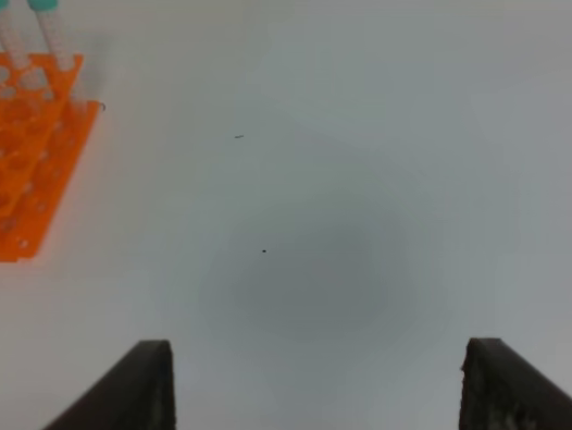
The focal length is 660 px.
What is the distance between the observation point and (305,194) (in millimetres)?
496

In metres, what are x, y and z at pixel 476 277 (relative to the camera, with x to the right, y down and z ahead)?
(0.128, 0.042, 0.443)

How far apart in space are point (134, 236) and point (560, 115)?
0.356 meters

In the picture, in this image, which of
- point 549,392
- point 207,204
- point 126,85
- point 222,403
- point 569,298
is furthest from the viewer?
point 126,85

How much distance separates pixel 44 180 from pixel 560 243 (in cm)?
36.4

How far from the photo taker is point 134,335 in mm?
421

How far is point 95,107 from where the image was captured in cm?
55.6

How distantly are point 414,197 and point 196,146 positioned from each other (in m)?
0.178

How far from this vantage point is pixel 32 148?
1.493ft

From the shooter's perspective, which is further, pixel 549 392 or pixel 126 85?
pixel 126 85

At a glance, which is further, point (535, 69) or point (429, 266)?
point (535, 69)

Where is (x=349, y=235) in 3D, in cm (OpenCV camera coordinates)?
(4.5, 1.5, 46.9)

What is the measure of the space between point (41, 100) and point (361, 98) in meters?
0.255

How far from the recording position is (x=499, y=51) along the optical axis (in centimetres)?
60.5

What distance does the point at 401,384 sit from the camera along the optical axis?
1.295ft

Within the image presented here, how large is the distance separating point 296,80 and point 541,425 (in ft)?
1.705

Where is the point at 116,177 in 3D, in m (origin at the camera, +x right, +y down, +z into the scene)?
(-0.129, -0.028, 0.511)

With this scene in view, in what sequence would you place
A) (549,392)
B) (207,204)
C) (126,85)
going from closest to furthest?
(549,392), (207,204), (126,85)

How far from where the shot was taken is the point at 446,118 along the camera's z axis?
1.797 feet

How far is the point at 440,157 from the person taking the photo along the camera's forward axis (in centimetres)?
51.9

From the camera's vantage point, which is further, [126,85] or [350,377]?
[126,85]

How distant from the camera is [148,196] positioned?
1.633 feet

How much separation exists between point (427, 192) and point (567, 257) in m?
0.106
